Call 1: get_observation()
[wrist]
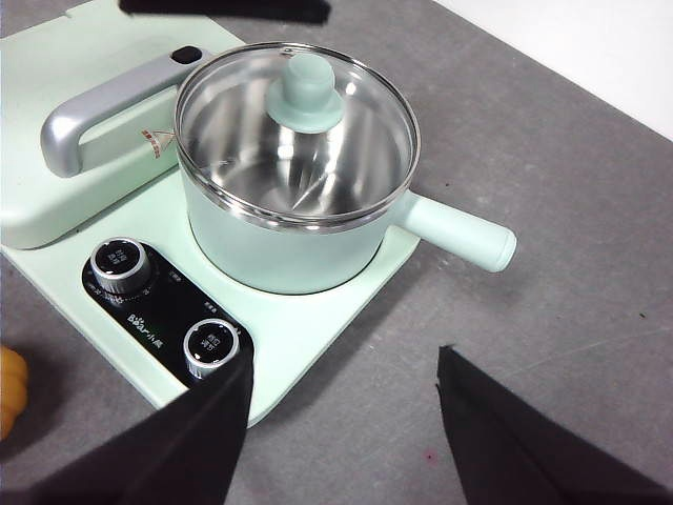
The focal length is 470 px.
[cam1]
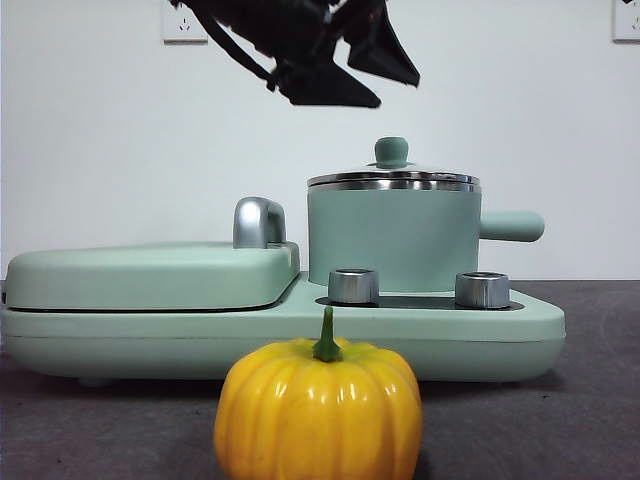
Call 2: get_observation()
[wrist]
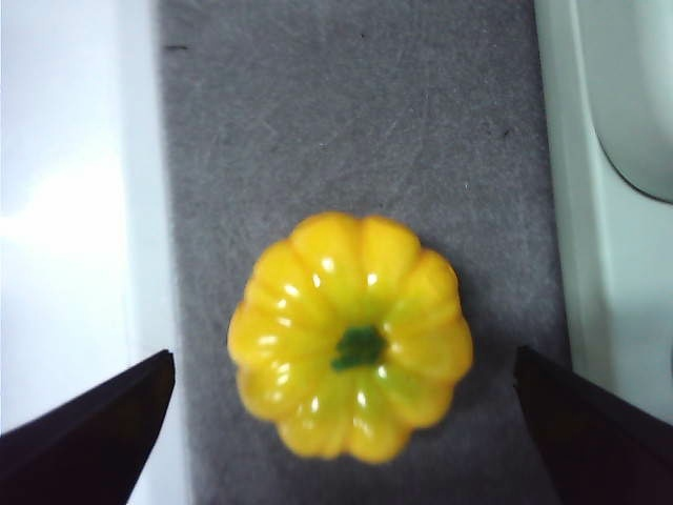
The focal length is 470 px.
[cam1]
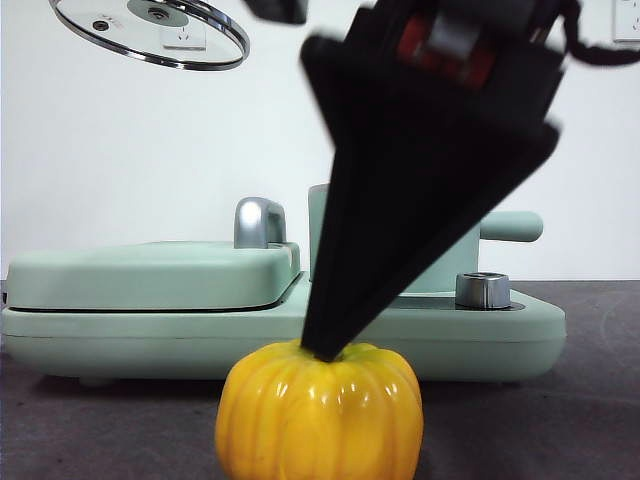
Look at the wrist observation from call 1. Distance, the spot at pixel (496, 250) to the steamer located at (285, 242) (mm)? It comes to 140mm.
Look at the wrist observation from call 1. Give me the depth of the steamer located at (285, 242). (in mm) 284mm from the camera.
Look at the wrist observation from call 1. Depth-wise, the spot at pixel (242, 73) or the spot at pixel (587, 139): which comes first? The spot at pixel (242, 73) is the nearer one.
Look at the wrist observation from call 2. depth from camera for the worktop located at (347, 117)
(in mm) Its depth is about 199mm.
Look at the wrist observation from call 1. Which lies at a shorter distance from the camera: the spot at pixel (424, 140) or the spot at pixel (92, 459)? The spot at pixel (92, 459), by the look of it.
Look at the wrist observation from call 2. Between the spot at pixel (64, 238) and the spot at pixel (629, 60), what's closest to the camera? That would be the spot at pixel (629, 60).
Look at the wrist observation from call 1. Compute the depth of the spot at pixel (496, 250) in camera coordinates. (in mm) About 315mm.
